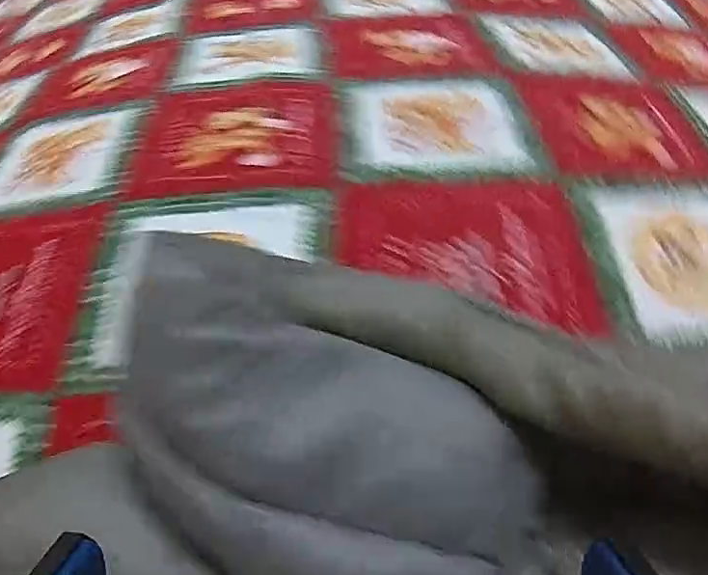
How far does pixel <96, 560> lie from the point of view of this shot? A rough figure will do. Use a full sentence.
=> The photo places pixel <96, 560> at a depth of 96 millimeters.
How far is pixel <52, 33> from me, looking through this camera? A rough figure will do. Use a full sentence.
=> Seen from the camera, pixel <52, 33> lies at a depth of 422 millimeters.
Tell me how far into the scene pixel <47, 208> sits, measured from the camera. A rough figure will do. Use a full sentence.
=> Seen from the camera, pixel <47, 208> lies at a depth of 245 millimeters.
What's the range from the camera to pixel <388, 331>? A rough figure will do. Use a full sentence.
=> From the look of it, pixel <388, 331> is 144 millimeters from the camera.
Looking at this photo, what's the depth of pixel <258, 162>? A rough figure will do. Use a full sentence.
=> Pixel <258, 162> is at a depth of 253 millimeters.
